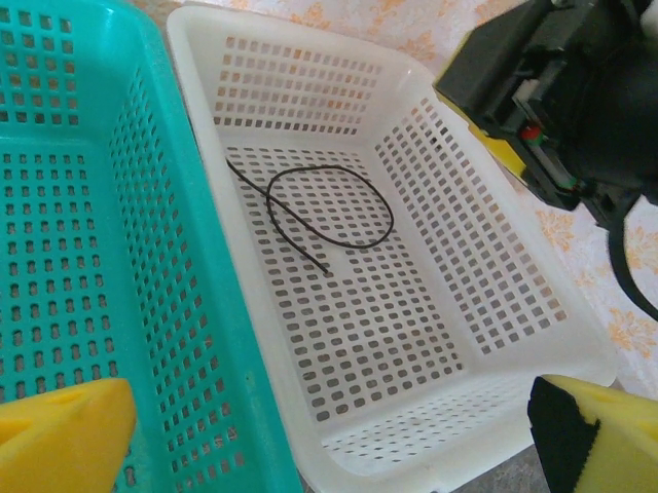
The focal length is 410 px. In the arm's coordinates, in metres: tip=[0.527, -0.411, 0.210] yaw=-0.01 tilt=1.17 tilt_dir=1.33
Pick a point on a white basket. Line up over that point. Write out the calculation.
White basket: at (405, 356)
Going straight down, the gripper lands at: (207, 474)
Offset right in the image: about 0.157 m
Offset up in the image: about 0.103 m
Image right, in the arm's axes = (cos(yaw), sin(yaw)) = (cos(-0.01), sin(-0.01)) = (1.000, -0.010)
Image up, in the arm's axes = (-sin(yaw), cos(yaw)) = (0.010, 1.000)
Move = offset right * image right + offset up * image up = 0.157 * (1.000, -0.010) + 0.103 * (0.010, 1.000) = (0.158, 0.101) m
New position = tip + move = (0.527, -0.411) + (0.158, 0.101) = (0.685, -0.310) m
Length of the move = sqrt(0.158^2 + 0.101^2) = 0.188 m
Lined up already (within 0.02 m)? 0.188 >= 0.02, so no
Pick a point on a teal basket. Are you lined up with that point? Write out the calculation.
Teal basket: at (119, 287)
Going straight down, the gripper lands at: (207, 474)
Offset right in the image: about -0.065 m
Offset up in the image: about 0.113 m
Image right, in the arm's axes = (cos(yaw), sin(yaw)) = (cos(-0.01), sin(-0.01)) = (1.000, -0.010)
Image up, in the arm's axes = (-sin(yaw), cos(yaw)) = (0.010, 1.000)
Move = offset right * image right + offset up * image up = -0.065 * (1.000, -0.010) + 0.113 * (0.010, 1.000) = (-0.064, 0.114) m
New position = tip + move = (0.527, -0.411) + (-0.064, 0.114) = (0.463, -0.297) m
Length of the move = sqrt((-0.064)^2 + 0.114^2) = 0.131 m
Lined up (within 0.02 m)? 0.131 >= 0.02, so no
